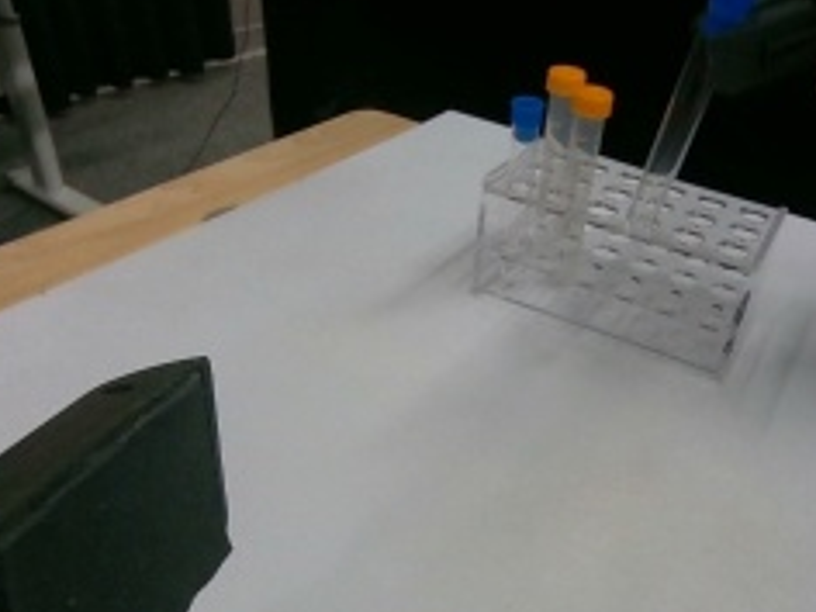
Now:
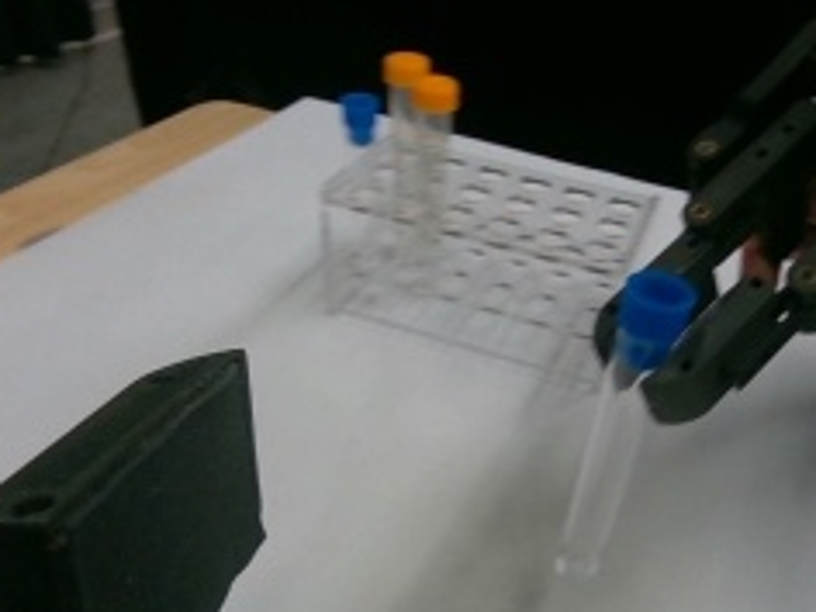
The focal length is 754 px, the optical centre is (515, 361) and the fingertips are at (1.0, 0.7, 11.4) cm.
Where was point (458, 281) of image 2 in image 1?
[595, 270]
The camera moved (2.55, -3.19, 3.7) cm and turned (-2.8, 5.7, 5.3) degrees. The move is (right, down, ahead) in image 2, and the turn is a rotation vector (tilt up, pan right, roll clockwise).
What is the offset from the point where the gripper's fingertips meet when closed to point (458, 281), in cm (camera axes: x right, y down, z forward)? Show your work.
Same point in image 1: (595, 270)
Lens distortion: small
Corrected for the turn = (595, 270) rotated by (2.8, -5.7, -5.3) degrees = (510, 229)
Parallax in x = 510 - 458 = 52 px
Pixels from centre = 510 - 515 = -5 px
Depth = (focal length × move right - pixels from centre × move ahead) / parallax = (754 × 2.55 - (-5) × 3.7) / 52 = (1922.7 - (-18.5)) / 52 = 1941.2 / 52 = 37.3 cm
Right of the camera = (x - centre x) × depth / focal length = (458 - 515) × 37.3 / 754 = -2.8 cm
Down from the camera = (y - centre y) × depth / focal length = (281 - 361) × 37.3 / 754 = -4.0 cm
Offset = (right, down, depth) - fingertips = (-2.8, -4.0, 37.3) - (1.0, 0.7, 11.4) = (-3.8, -4.7, 25.9) cm
Between the fingers? no
